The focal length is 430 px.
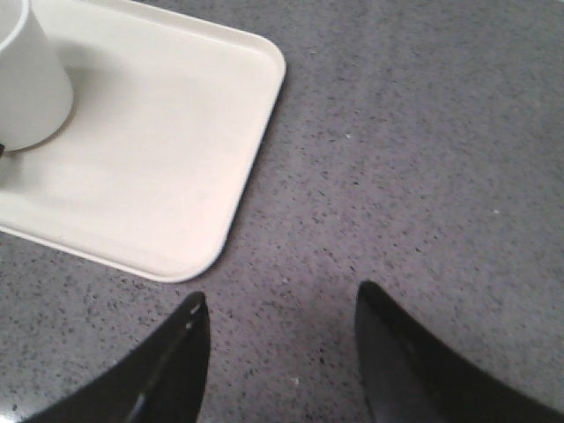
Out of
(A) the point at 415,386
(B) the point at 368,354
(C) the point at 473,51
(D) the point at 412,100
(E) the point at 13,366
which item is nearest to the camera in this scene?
(A) the point at 415,386

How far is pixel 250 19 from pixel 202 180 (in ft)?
0.564

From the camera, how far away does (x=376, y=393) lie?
8.8cm

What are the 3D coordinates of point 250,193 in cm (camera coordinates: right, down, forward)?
(-2.1, -0.6, 32.0)

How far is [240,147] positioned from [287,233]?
0.077 meters

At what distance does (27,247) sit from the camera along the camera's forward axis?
290 millimetres

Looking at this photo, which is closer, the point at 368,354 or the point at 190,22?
the point at 368,354

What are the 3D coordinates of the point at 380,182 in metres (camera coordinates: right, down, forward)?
(0.077, -0.014, 0.331)

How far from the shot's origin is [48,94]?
0.294 m

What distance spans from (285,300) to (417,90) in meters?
0.215

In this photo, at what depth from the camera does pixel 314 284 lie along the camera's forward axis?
29.3cm

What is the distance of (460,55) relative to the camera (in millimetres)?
395

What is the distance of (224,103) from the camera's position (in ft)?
1.147

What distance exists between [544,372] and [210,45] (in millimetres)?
347

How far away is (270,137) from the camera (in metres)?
0.343

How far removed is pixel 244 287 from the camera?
0.289 meters

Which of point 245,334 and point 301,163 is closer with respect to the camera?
point 245,334

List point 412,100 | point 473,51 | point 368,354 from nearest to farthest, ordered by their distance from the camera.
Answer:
point 368,354
point 412,100
point 473,51

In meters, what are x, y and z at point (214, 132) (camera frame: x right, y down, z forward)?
(-0.050, -0.053, 0.338)

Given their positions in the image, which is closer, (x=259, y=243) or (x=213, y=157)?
(x=259, y=243)

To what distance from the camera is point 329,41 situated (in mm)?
392

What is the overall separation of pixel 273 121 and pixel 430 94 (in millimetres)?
138
